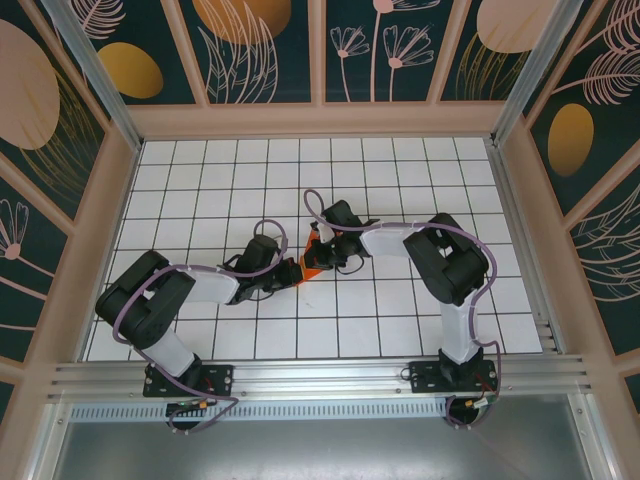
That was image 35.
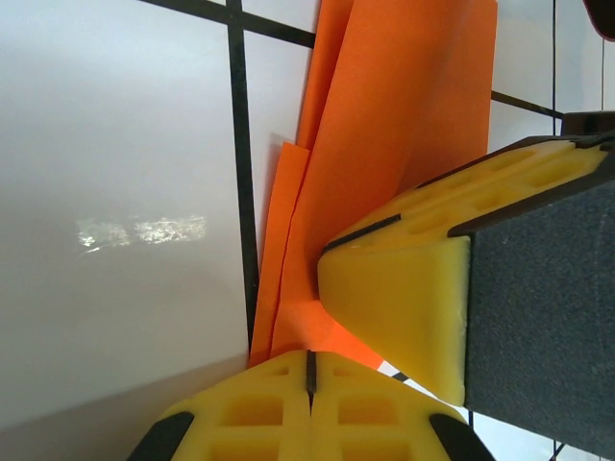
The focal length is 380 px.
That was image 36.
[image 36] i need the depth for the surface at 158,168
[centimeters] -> 7.3 cm
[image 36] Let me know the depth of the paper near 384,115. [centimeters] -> 11.0 cm
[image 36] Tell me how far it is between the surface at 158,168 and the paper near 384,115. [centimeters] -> 6.7 cm
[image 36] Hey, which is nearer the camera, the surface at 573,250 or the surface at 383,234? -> The surface at 573,250
